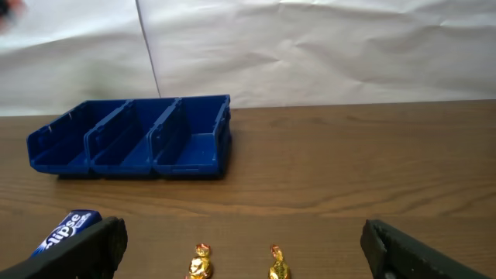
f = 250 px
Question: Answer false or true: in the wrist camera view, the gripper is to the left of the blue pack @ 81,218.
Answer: false

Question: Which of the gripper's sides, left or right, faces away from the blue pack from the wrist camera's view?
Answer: right

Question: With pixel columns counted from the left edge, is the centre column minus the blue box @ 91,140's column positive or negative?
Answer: positive

